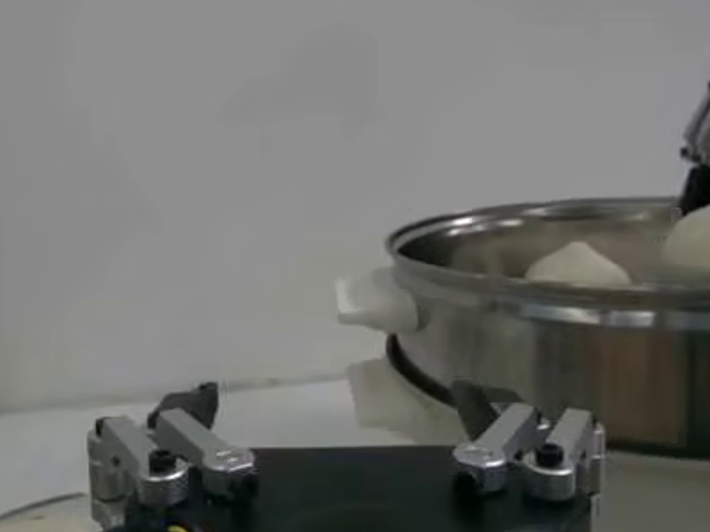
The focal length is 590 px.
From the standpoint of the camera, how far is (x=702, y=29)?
0.711 metres

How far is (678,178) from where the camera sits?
752 mm

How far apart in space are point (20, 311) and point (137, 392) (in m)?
0.172

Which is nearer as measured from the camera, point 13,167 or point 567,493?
point 567,493

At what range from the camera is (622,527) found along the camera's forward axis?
0.275 meters

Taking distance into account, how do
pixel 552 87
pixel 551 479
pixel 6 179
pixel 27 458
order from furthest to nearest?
pixel 552 87
pixel 6 179
pixel 27 458
pixel 551 479

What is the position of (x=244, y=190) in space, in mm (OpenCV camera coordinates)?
(-131, -88, 675)

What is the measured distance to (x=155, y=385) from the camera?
712 mm

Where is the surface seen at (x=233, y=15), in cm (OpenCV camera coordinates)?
(-13.5, -27.7, 63.0)

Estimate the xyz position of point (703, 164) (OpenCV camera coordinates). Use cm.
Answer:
(24.2, -7.1, 42.4)

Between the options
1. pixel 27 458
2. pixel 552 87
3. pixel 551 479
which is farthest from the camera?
pixel 552 87

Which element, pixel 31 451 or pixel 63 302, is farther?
pixel 63 302

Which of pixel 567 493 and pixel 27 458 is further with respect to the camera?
pixel 27 458

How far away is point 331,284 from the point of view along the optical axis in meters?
0.716

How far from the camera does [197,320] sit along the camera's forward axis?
0.702 metres

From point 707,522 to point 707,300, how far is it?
3.93 inches

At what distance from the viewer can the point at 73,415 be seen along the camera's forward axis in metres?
0.663

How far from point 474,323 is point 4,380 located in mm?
638

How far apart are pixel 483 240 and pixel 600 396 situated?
0.741ft

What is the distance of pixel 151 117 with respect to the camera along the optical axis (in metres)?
0.641

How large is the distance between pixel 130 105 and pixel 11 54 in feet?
0.451

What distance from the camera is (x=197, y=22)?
0.625 m

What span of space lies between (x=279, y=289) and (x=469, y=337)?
1.436ft
